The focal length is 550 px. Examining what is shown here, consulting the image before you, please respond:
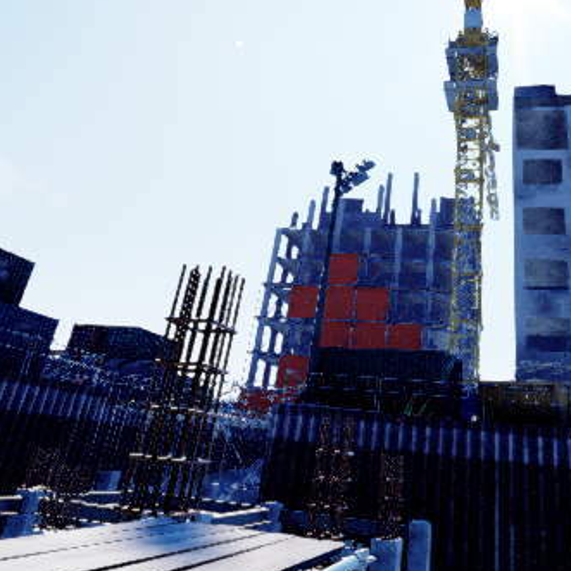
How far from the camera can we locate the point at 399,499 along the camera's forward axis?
14.0m

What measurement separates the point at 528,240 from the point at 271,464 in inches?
951

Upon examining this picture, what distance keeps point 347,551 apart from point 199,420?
245cm

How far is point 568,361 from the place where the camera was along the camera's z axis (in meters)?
33.9

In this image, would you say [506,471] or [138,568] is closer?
[138,568]

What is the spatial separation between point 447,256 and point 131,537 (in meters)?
73.0

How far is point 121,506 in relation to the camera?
5445mm

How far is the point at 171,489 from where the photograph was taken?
5309 millimetres

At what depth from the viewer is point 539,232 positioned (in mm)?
42484

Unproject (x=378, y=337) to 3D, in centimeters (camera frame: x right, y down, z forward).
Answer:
(1069, 540, 6185)

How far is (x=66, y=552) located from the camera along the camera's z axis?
2.91 m

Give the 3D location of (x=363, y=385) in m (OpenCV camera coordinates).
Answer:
(3.48, 4.04, 24.12)

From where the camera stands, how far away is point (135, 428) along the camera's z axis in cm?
3599

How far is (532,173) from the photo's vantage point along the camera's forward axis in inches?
1621

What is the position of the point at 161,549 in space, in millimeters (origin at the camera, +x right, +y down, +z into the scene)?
(-552, 1244, 3160)

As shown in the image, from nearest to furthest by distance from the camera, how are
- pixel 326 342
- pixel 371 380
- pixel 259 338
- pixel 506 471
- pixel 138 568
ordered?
1. pixel 138 568
2. pixel 506 471
3. pixel 371 380
4. pixel 326 342
5. pixel 259 338

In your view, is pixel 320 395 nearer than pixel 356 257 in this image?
Yes

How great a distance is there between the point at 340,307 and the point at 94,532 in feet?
202

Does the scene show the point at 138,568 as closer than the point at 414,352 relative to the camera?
Yes

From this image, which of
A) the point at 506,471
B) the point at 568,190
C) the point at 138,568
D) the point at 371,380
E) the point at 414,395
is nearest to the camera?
the point at 138,568

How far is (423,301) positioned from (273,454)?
1803 inches

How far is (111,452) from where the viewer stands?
34.3 meters

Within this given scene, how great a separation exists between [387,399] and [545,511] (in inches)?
275
